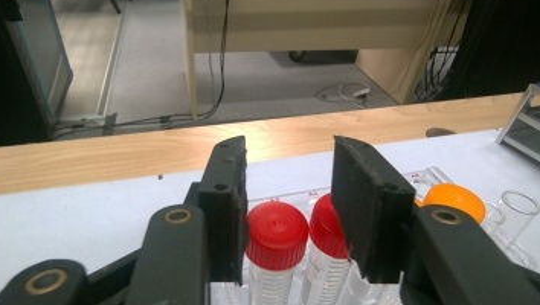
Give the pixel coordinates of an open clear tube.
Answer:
(520, 209)

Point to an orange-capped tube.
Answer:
(453, 200)

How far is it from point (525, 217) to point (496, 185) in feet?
0.688

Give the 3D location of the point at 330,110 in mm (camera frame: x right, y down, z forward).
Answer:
(318, -222, 1784)

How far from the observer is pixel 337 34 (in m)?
1.541

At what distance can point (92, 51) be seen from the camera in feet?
7.076

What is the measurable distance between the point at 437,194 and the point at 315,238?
62 millimetres

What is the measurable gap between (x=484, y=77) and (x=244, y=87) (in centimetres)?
115.0

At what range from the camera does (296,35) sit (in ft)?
4.891

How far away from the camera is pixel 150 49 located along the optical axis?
7.406 ft

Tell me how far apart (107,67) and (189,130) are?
188.0cm

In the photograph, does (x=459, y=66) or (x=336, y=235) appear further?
(x=459, y=66)

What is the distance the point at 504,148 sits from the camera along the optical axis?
38.4 cm

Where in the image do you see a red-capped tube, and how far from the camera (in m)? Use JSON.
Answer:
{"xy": [273, 267], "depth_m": 0.093}

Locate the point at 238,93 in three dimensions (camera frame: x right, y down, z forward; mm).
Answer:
(-177, -328, 1858)

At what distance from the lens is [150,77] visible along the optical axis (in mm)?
1930

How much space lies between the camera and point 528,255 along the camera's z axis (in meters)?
0.263

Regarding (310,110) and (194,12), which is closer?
(194,12)

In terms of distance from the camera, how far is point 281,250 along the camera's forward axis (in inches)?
3.56

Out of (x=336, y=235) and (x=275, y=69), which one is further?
(x=275, y=69)
